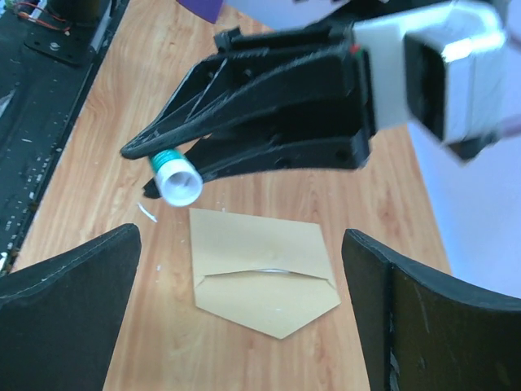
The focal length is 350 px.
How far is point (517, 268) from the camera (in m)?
0.599
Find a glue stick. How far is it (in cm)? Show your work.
Pixel: (177, 175)
Endpoints: (157, 187), (195, 168)
Size in pixels = sqrt((195 - 157)^2 + (187 - 168)^2) = 42 px
Actual size ≈ 2.0 cm
Distance from the camera = focal length * actual size / size in pixels = 350 * 2.0 / 42 = 16.7 cm
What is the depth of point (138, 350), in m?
0.348
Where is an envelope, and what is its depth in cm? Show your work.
Pixel: (263, 273)
Endpoints: (255, 330), (270, 218)
Size in pixels = sqrt((270 - 255)^2 + (330 - 218)^2) = 113 px
Actual size ≈ 16.0 cm
Distance from the camera = focal length * actual size / size in pixels = 350 * 16.0 / 113 = 49.6 cm
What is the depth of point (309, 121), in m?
0.197
